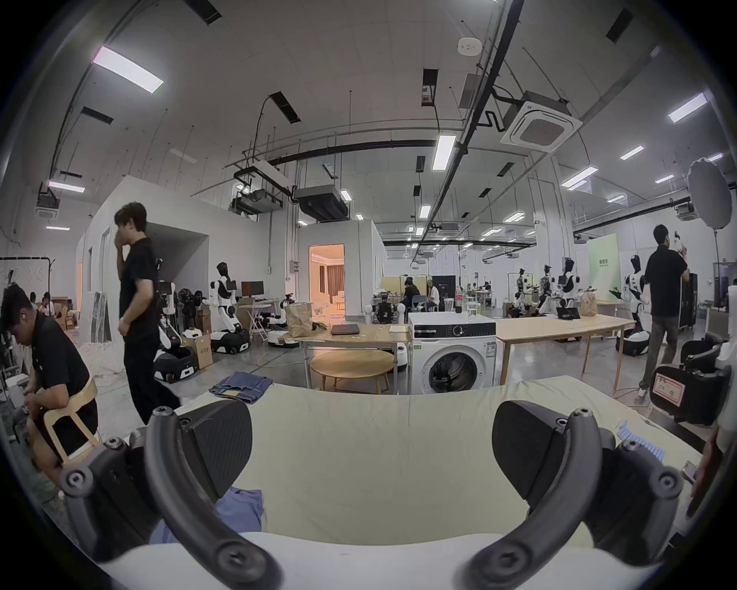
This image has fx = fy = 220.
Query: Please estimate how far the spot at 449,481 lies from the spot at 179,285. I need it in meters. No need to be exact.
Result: 6.07 meters
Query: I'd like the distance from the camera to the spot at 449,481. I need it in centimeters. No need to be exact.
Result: 42 centimeters
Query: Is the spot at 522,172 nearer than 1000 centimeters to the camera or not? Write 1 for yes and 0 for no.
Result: 1
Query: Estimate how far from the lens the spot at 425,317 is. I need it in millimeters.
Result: 1617 millimeters
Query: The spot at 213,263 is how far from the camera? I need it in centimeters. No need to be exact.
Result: 407 centimeters
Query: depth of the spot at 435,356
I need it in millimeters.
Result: 1355 millimeters
